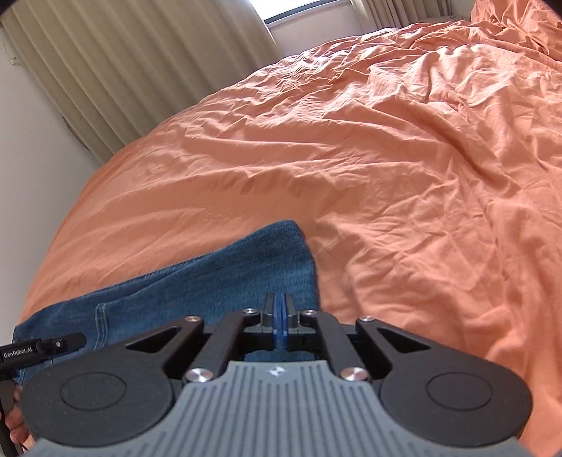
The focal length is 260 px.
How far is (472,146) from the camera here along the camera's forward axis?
197 millimetres

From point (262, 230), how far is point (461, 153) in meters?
0.217

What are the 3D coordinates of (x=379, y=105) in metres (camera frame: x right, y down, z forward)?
(0.136, -0.175, 0.303)

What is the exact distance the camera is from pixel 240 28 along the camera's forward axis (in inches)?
40.86

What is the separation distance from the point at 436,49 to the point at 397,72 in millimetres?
213

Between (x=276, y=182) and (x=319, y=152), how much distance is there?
0.068 metres

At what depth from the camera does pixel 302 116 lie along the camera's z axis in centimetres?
37.3

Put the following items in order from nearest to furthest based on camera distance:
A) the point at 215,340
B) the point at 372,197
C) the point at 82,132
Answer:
the point at 215,340 → the point at 372,197 → the point at 82,132

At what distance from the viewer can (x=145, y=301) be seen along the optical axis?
0.262 metres

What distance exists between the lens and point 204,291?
239 mm

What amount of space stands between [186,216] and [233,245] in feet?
0.426

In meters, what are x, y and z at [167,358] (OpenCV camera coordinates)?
(-0.030, 0.032, 0.061)

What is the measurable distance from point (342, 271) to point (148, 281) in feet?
0.712

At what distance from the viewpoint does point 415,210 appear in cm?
20.4

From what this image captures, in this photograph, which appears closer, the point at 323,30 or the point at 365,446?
the point at 365,446

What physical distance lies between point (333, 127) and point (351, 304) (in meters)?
0.238

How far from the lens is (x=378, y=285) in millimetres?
169

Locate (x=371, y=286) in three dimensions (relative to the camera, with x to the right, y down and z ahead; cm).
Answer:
(6.4, 3.3, 17.1)

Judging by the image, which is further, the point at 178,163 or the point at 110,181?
the point at 110,181

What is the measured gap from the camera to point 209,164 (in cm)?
41.9

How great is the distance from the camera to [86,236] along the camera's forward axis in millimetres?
481

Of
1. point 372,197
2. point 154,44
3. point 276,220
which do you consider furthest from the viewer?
point 154,44
